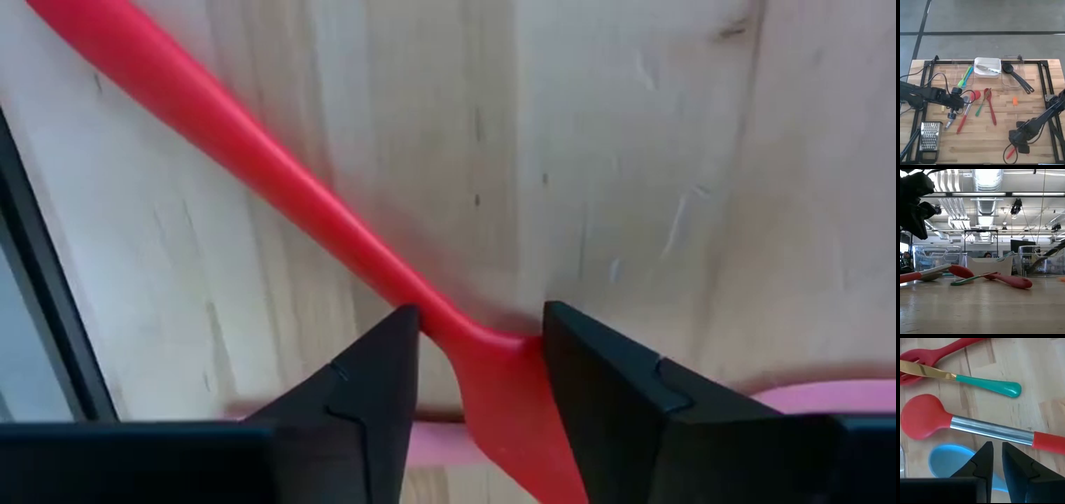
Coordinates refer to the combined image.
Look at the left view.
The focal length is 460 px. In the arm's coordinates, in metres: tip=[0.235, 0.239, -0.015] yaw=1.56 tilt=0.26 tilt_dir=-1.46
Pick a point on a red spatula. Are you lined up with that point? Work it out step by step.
Red spatula: at (252, 165)
Spot straight below the gripper: (489, 327)
Gap right in the picture ≈ -0.047 m
Gap up in the picture ≈ 0.039 m
Picture right, in the arm's axes = (cos(yaw), sin(yaw)) = (cos(1.56), sin(1.56)) = (0.011, 1.000)
Picture up, in the arm's axes = (-sin(yaw), cos(yaw)) = (-1.000, 0.011)
Move = gap right × picture right + gap up × picture up = -0.047 × (0.011, 1.000) + 0.039 × (-1.000, 0.011) = (-0.040, -0.047) m
New position = tip + move = (0.235, 0.239) + (-0.040, -0.047) = (0.195, 0.192) m
Length of the move = √((-0.040)² + (-0.047)²) = 0.062 m
Lined up (within 0.02 m)? 0.062 ≥ 0.02, so no
